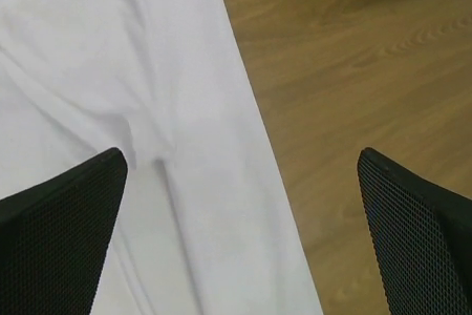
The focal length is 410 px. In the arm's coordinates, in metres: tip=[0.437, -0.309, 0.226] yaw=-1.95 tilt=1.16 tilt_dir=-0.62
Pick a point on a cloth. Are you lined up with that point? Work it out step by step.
Cloth: at (59, 56)
Where the gripper would land if it went straight down: (126, 179)
Gap right in the image ≈ -0.058 m
Gap up in the image ≈ 0.094 m
Image right, in the arm's axes = (cos(yaw), sin(yaw)) = (cos(-1.95), sin(-1.95)) = (-0.370, -0.929)
Image up, in the arm's axes = (-sin(yaw), cos(yaw)) = (0.929, -0.370)
Move = gap right · image right + gap up · image up = -0.058 · (-0.370, -0.929) + 0.094 · (0.929, -0.370) = (0.109, 0.019) m
Goal = tip + move = (0.437, -0.309) + (0.109, 0.019) = (0.546, -0.290) m
Distance to move = √(0.109² + 0.019²) = 0.111 m
Lined up (within 0.02 m)? 0.111 ≥ 0.02, so no
